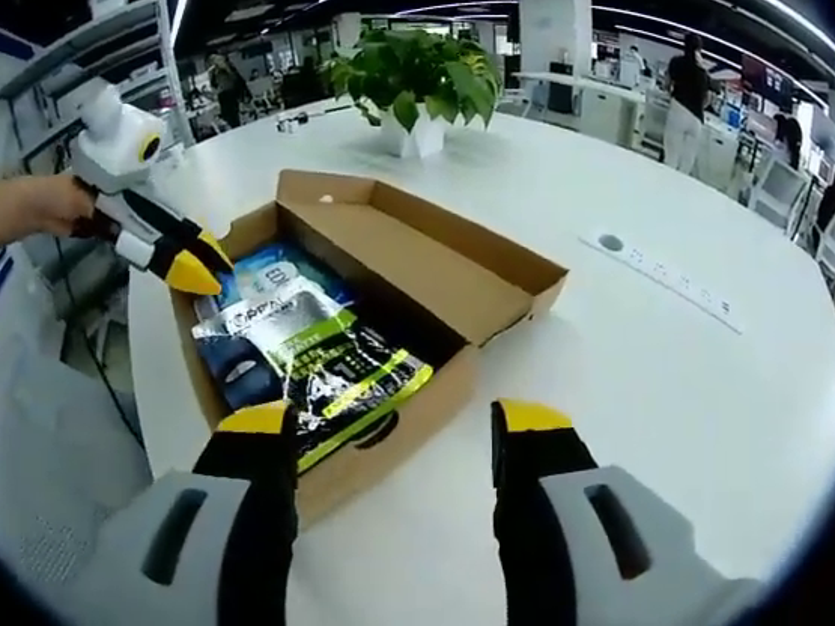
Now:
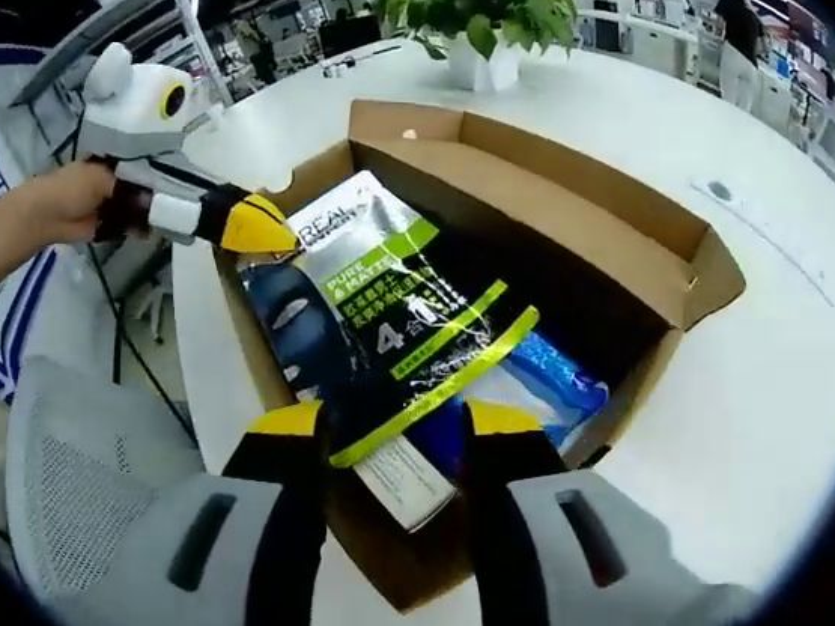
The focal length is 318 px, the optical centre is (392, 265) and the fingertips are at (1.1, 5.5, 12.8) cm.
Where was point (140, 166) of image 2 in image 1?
[116, 201]
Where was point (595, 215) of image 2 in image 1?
[467, 270]
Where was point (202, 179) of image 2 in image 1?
[163, 214]
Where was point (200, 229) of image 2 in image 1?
[152, 264]
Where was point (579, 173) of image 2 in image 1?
[464, 235]
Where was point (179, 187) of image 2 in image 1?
[142, 227]
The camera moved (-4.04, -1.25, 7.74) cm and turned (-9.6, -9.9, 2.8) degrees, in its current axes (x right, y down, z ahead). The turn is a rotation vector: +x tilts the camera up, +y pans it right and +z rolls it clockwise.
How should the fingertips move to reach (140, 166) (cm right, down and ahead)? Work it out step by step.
In image 1: (116, 201)
Lens distortion: too large to triangulate
Depth by eye ≈ 14.7 cm
Right of the camera ≈ -16.0 cm
Down from the camera ≈ -6.3 cm
From the fingertips = (right, down, depth) - fingertips = (-16.0, -6.3, 14.7) - (1.1, 5.5, 12.8) = (-17.1, -11.8, 1.9) cm
Between the fingers? no
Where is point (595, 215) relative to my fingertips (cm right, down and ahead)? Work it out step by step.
In image 1: (467, 270)
Lens distortion: too large to triangulate
Depth by eye ≈ 21.1 cm
Right of the camera ≈ 15.9 cm
Down from the camera ≈ -3.9 cm
From the fingertips = (right, down, depth) - fingertips = (15.9, -3.9, 21.1) - (1.1, 5.5, 12.8) = (14.8, -9.4, 8.3) cm
Between the fingers? no
